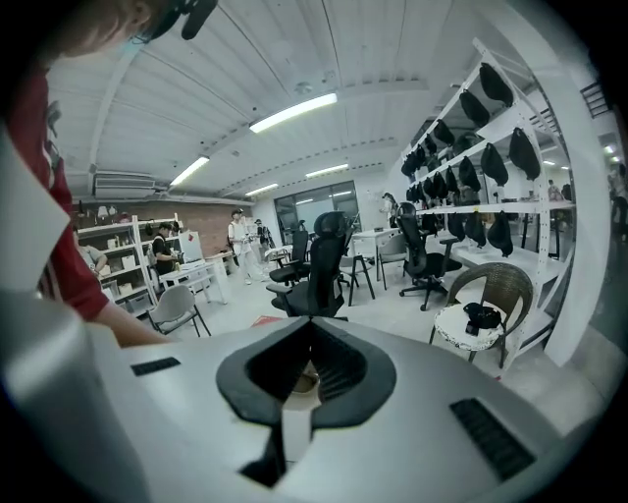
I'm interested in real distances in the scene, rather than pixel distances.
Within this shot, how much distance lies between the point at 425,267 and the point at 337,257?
37.09 inches

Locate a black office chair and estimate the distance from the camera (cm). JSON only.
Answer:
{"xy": [316, 265], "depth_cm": 96.4}

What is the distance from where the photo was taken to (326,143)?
9.916 feet

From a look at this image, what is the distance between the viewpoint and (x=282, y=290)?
3.519 ft

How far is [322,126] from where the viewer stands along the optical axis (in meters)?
2.338

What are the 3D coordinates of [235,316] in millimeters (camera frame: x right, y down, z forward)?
(-1145, 1046, 1931)

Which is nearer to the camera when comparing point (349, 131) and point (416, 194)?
point (416, 194)

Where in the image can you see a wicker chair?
(488, 312)

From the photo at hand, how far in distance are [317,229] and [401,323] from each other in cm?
126.9

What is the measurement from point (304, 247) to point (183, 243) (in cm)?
311.7

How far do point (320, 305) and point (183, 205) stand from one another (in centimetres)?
483.1

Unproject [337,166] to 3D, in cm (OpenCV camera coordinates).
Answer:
(63.3, -212.4, 364.4)

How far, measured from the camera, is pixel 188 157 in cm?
215.0

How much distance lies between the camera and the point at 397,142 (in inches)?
116.35

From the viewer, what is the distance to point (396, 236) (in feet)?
5.652

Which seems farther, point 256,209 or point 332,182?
point 256,209

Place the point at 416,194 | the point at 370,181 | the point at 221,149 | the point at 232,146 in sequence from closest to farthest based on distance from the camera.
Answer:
the point at 416,194
the point at 221,149
the point at 232,146
the point at 370,181

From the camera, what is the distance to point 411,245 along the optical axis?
1.460 meters

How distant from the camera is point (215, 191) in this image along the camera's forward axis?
4.288 metres
